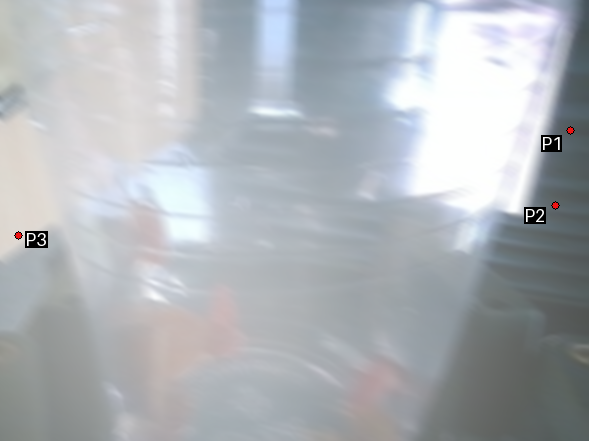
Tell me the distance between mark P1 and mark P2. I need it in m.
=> approx. 0.34 m
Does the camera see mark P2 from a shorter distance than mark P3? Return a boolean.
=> false
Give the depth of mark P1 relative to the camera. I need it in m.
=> approx. 2.61 m
